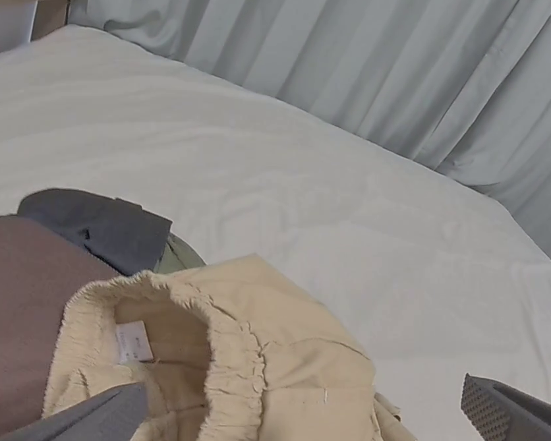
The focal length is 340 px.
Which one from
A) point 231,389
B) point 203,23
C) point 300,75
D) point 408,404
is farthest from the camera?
point 300,75

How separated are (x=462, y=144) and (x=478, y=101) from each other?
0.233 metres

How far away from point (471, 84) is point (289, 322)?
132.5cm

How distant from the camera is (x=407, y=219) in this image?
2.482ft

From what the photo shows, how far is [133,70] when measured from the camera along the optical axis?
30.28 inches

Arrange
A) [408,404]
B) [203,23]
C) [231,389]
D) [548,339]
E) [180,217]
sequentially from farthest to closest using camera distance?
[203,23] > [548,339] > [180,217] > [408,404] > [231,389]

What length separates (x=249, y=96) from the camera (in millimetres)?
1010

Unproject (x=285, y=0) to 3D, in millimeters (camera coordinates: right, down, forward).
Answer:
(22, -682, 946)

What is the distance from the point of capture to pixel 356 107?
1203mm

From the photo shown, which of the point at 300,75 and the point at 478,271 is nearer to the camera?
the point at 478,271

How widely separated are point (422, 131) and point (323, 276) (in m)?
1.079

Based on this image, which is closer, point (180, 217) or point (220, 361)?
point (220, 361)

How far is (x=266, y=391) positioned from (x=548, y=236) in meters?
2.157

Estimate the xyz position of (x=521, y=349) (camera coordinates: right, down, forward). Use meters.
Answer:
(0.439, 0.236, 0.504)

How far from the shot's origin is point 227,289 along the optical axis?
0.687ft

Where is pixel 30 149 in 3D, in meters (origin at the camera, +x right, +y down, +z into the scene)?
(-0.319, -0.090, 0.386)

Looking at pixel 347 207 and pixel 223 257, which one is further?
pixel 347 207

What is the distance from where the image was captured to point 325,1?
98.5 cm

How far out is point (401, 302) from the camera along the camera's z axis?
0.481 m

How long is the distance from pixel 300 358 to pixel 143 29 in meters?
1.124

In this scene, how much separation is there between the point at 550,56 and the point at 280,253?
144.4 cm

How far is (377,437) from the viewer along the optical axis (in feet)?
0.594

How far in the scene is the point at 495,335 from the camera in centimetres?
50.7
